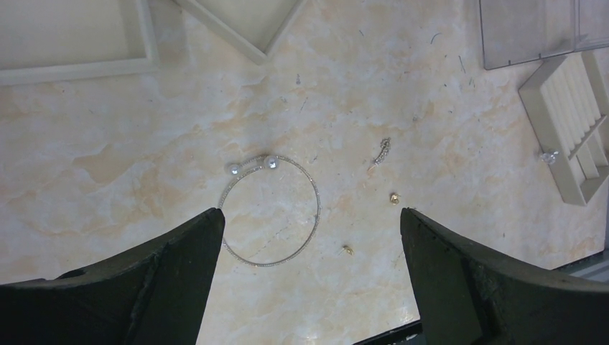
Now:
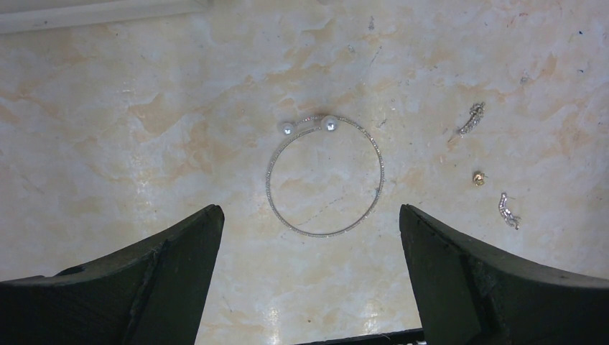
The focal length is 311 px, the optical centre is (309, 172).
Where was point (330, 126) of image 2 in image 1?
[272, 164]
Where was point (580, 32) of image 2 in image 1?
[445, 85]
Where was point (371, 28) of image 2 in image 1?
[298, 83]
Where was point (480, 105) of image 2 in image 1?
[387, 140]
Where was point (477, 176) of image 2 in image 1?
[393, 196]
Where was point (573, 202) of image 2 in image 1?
[463, 210]
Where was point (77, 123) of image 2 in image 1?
[13, 178]
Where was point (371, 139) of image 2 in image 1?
[307, 173]
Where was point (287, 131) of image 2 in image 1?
[234, 172]
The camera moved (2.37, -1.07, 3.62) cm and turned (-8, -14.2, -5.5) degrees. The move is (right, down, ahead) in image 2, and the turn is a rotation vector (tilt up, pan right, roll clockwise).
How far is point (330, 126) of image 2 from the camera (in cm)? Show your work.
Match in image 1: (272, 164)
Lens distortion: small
Corrected for the turn = (272, 164) rotated by (8, 14.2, 5.5) degrees = (353, 120)
Disparity in x = 353 - 330 = 23 px
Pixels from centre = 353 - 309 = 44 px
Depth = (focal length · move right - pixels from centre · move ahead) / disparity = (311 · 2.37 - 44 · 3.62) / 23 = (737.07 - 159.28) / 23 = 577.79 / 23 = 25.1 cm
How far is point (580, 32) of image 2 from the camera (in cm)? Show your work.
Match in image 1: (445, 85)
Lens distortion: small
Corrected for the turn = (445, 85) rotated by (8, 14.2, 5.5) degrees = (574, 37)
Disparity in x = 574 - 580 = -6 px, too small to triangulate
Estimated depth ≈ 28.0 cm
